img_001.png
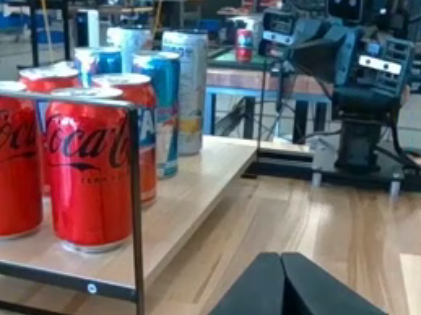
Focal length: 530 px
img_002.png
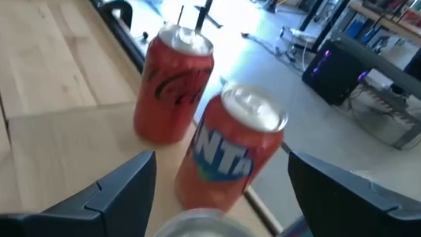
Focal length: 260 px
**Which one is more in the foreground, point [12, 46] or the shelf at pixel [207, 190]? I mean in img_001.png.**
shelf at pixel [207, 190]

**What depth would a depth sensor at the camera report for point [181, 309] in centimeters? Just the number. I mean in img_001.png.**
43.4

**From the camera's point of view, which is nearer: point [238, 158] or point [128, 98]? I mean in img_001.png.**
point [128, 98]

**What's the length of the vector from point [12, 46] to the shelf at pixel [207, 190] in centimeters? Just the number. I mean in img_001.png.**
441.5

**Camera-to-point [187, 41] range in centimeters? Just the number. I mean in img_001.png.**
63.2

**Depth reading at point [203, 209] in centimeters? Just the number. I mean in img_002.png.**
23.5

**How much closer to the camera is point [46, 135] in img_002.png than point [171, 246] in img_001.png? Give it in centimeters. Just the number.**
19.2

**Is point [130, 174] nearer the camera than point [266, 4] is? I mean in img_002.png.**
Yes

